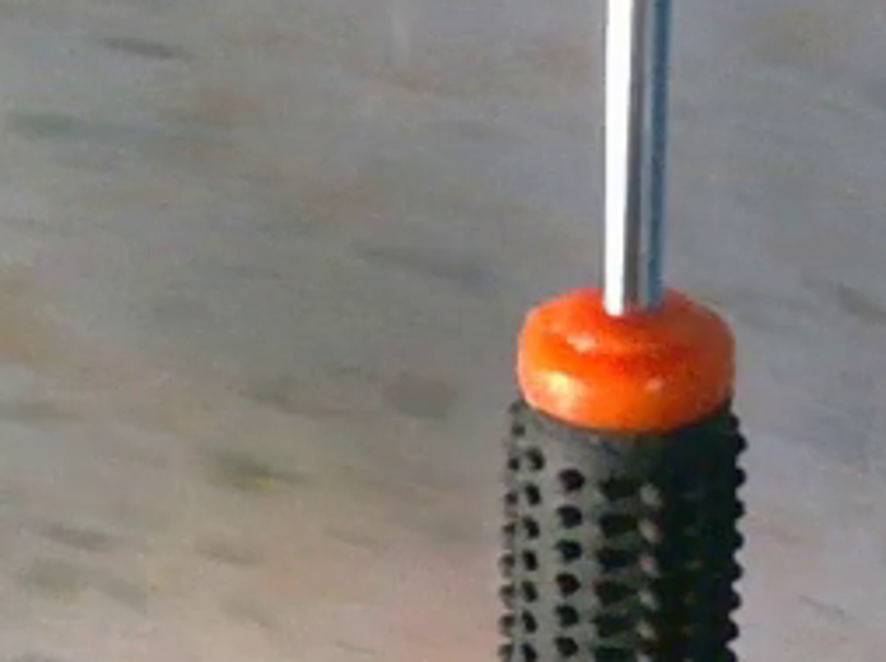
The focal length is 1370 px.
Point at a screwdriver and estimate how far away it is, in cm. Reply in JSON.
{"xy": [621, 499], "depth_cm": 7.5}
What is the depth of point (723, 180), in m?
0.11
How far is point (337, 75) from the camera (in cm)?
9.7
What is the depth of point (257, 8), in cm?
9.4
